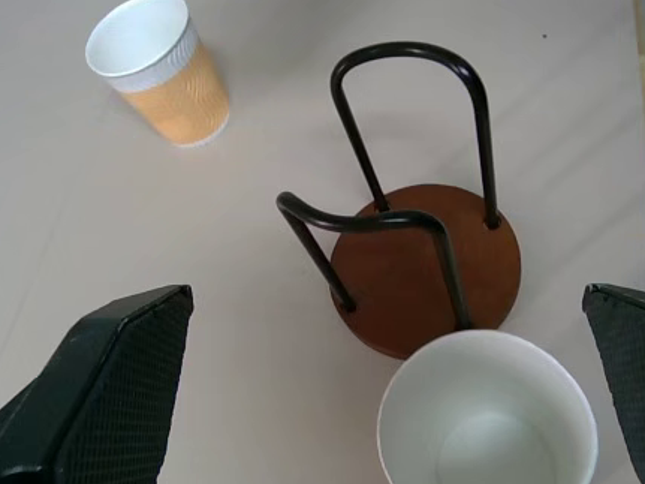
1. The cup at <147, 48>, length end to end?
4.0 inches
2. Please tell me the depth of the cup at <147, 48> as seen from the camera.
15.3 inches
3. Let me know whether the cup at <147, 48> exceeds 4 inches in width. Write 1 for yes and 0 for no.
0
